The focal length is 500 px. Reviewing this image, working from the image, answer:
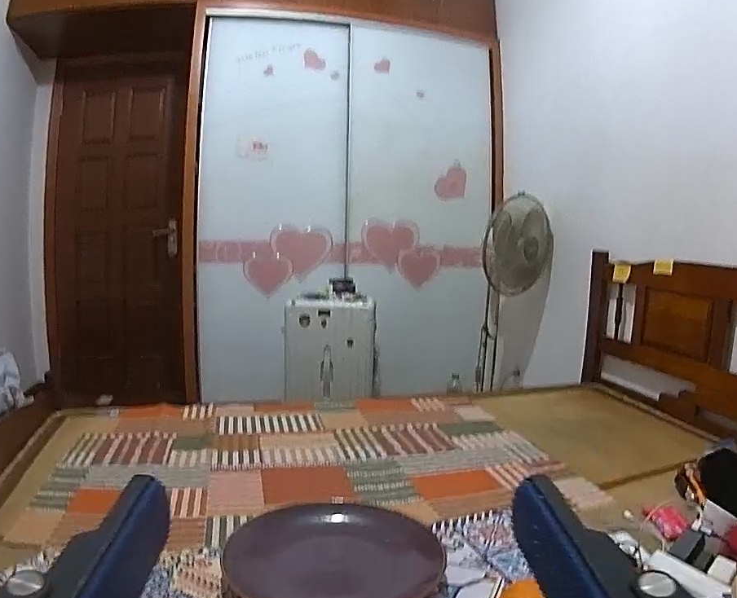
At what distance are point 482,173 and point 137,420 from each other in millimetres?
2006

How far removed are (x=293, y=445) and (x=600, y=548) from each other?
1.153 metres

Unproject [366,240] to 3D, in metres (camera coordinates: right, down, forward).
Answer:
(-0.009, -0.278, 2.378)

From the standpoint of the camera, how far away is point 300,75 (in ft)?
7.315

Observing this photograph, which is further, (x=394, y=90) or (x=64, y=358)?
(x=64, y=358)

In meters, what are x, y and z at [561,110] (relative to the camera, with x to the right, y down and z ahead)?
(0.861, -0.855, 2.016)

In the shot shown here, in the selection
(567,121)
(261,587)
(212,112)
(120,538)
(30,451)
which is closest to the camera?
(120,538)

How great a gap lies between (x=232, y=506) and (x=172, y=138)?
93.81 inches

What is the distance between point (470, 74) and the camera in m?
2.445

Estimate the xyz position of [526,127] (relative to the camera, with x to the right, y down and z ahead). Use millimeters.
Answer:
(780, -857, 2297)

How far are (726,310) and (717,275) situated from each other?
0.109m

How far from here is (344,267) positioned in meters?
2.363

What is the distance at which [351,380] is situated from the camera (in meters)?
2.001

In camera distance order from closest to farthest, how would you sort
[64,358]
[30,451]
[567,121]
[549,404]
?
[30,451] → [549,404] → [567,121] → [64,358]

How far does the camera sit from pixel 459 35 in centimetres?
238.6

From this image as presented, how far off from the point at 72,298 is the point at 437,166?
84.79 inches

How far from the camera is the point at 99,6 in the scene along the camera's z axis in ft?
6.121

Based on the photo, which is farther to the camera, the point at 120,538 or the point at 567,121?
the point at 567,121

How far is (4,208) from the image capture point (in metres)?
2.049

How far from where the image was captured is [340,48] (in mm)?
2262

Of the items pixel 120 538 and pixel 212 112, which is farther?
pixel 212 112

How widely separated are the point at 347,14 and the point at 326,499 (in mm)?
2231

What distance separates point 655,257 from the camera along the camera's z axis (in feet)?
5.060
